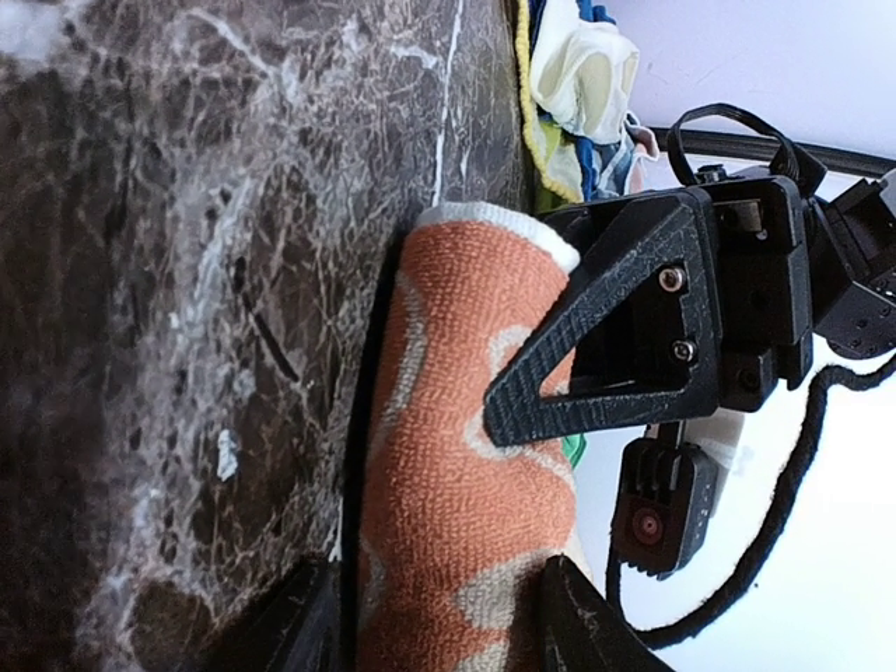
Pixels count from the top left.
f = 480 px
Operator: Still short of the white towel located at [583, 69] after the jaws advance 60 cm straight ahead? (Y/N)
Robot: N
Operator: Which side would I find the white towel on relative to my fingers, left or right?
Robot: right
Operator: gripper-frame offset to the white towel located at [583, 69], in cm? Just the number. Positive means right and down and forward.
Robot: (9.4, -12.8, 25.3)
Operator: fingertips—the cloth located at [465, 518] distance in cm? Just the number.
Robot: 1.7
